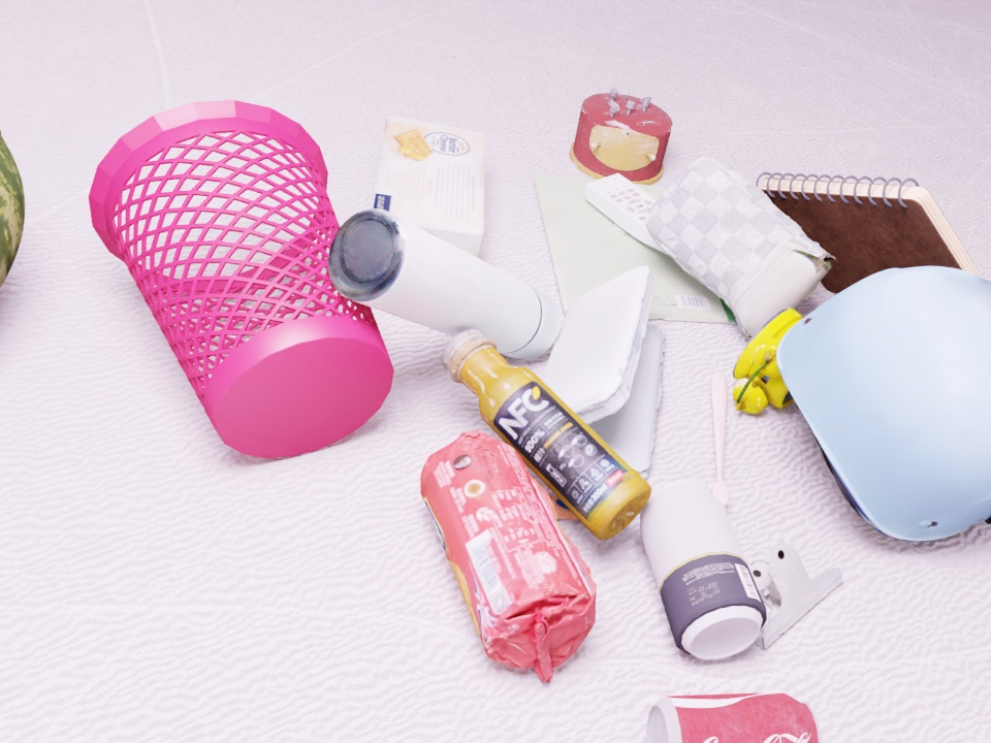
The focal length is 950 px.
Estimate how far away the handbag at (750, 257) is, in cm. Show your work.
Opposite edges: (674, 182), (798, 304)
Actual size parallel to the image plane ~ 17.3 cm
Apparent size = sqrt((798 - 674)**2 + (304 - 182)**2) = 174 px
Distance = focal length * actual size / apparent size = 950 * 17.3 / 174 = 94.5 cm
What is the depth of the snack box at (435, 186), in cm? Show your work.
Opposite edges: (389, 118), (477, 255)
Actual size parallel to the image plane ~ 16.1 cm
Apparent size = sqrt((477 - 389)**2 + (255 - 118)**2) = 163 px
Distance = focal length * actual size / apparent size = 950 * 16.1 / 163 = 93.8 cm
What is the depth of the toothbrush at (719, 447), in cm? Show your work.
Opposite edges: (719, 372), (719, 504)
Actual size parallel to the image plane ~ 11.3 cm
Apparent size = 504 - 372 = 132 px
Distance = focal length * actual size / apparent size = 950 * 11.3 / 132 = 81.3 cm
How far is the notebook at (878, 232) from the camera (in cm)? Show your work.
Opposite edges: (756, 181), (974, 272)
Actual size parallel to the image plane ~ 22.6 cm
Apparent size = sqrt((974 - 756)**2 + (272 - 181)**2) = 236 px
Distance = focal length * actual size / apparent size = 950 * 22.6 / 236 = 91.0 cm
